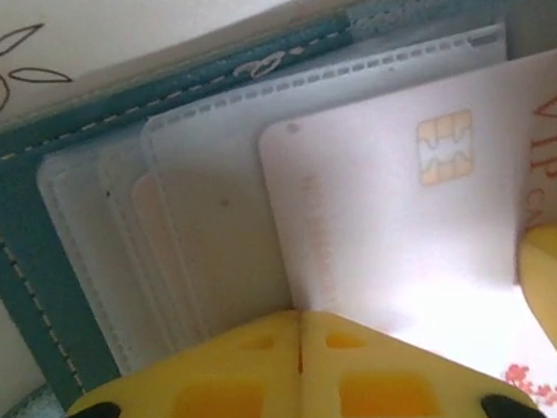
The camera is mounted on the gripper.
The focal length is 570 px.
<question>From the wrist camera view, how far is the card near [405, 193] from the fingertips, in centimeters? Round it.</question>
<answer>About 3 cm</answer>
